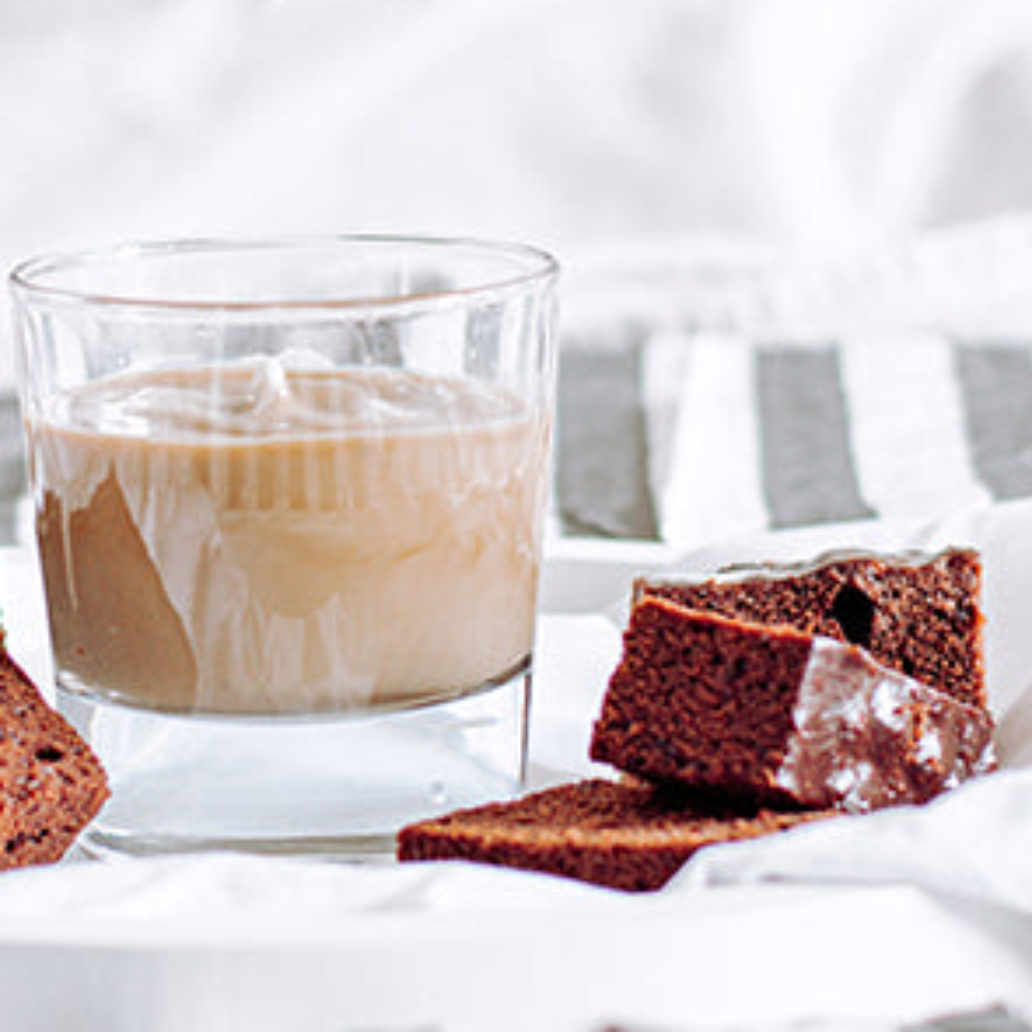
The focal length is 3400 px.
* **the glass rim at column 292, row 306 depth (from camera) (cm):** 49
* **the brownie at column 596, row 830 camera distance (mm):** 481
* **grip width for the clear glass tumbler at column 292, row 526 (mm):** 90
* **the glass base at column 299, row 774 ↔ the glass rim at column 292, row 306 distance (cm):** 7
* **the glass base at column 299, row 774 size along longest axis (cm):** 6
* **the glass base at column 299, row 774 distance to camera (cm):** 50
